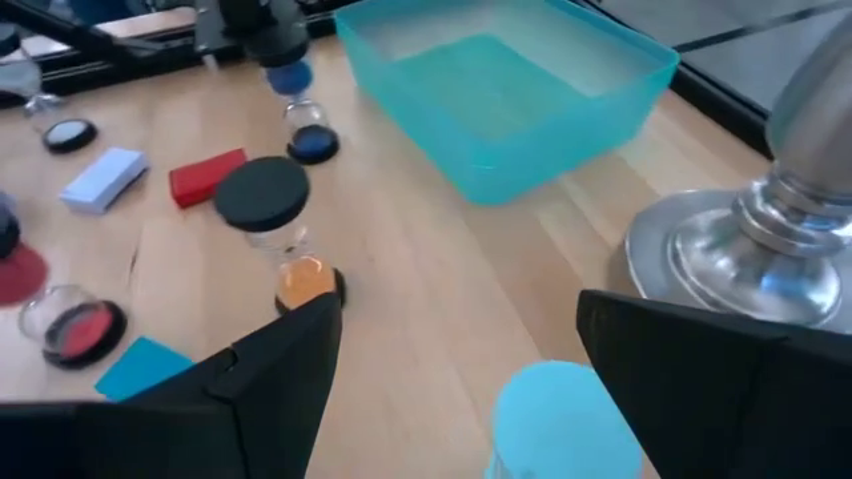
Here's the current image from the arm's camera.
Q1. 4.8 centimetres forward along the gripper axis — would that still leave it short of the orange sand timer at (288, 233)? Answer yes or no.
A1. Yes.

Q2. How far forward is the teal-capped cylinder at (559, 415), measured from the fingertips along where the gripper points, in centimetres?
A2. 0.9

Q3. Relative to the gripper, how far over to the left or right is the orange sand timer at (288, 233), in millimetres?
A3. 79 left

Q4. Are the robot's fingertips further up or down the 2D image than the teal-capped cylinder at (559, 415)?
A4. Up.

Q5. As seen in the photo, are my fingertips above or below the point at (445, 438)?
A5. Above.

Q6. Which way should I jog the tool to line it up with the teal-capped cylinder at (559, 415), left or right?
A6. right

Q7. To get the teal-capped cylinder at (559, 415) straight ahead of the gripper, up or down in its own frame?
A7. down

